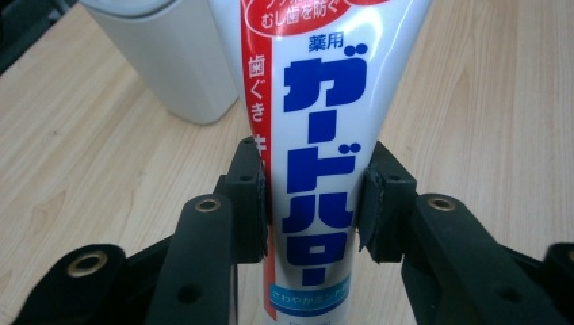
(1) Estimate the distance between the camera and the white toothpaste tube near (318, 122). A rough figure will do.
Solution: 8 centimetres
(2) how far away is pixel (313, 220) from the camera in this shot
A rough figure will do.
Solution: 9 centimetres
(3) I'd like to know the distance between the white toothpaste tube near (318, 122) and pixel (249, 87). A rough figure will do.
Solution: 2 centimetres
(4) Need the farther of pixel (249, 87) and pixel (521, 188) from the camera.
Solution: pixel (521, 188)
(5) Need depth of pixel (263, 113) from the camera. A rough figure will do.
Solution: 8 centimetres
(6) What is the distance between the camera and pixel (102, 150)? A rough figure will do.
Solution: 26 centimetres
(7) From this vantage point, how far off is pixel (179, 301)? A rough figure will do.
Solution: 5 centimetres
